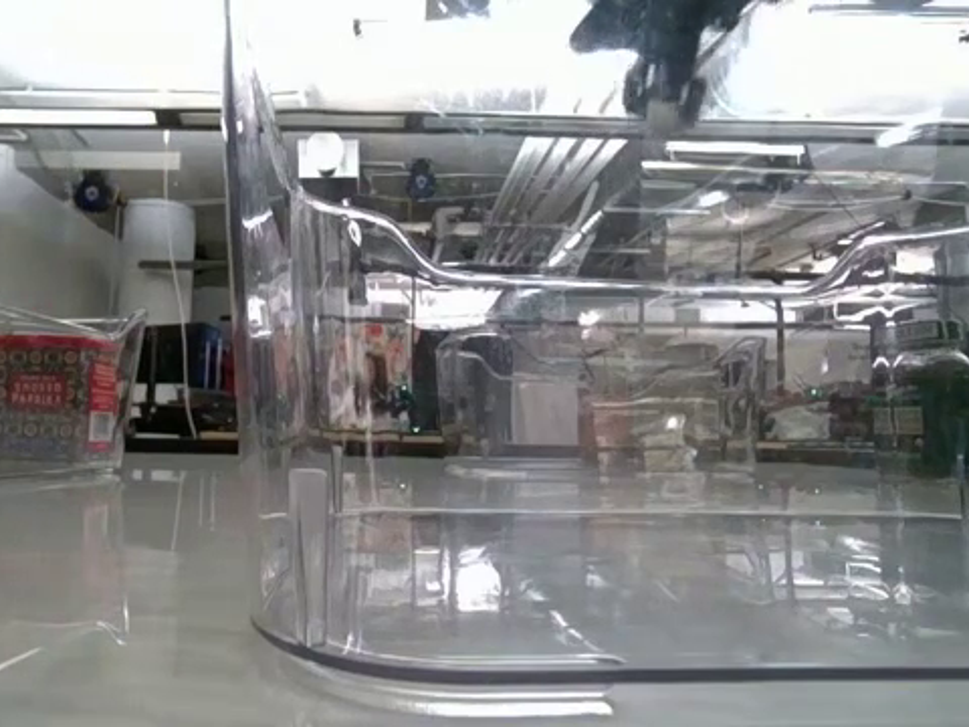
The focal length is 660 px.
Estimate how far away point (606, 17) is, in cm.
35.9
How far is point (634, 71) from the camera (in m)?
0.45
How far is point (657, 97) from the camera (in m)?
0.44
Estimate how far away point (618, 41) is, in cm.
36.6
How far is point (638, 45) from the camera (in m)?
0.37
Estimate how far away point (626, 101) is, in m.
0.46
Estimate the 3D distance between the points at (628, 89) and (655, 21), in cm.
9.1
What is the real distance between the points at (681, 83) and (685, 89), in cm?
0.5
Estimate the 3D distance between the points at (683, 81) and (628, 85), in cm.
3.9
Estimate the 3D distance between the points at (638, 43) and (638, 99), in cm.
9.8
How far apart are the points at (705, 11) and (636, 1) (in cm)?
5.9
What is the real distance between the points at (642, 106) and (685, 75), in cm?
3.3
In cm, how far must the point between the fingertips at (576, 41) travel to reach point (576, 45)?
0.2
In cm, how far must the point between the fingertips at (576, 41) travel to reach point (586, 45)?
0.6
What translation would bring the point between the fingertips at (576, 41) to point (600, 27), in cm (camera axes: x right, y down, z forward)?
1.1, -0.4, -0.8
